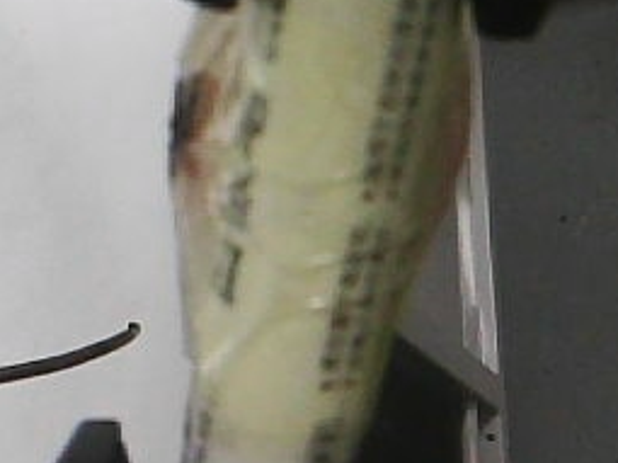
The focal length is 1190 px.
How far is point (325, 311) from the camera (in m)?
0.10
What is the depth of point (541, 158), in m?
1.16
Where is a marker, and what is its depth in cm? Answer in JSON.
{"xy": [321, 95], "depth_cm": 9.0}
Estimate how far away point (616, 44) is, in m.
1.17
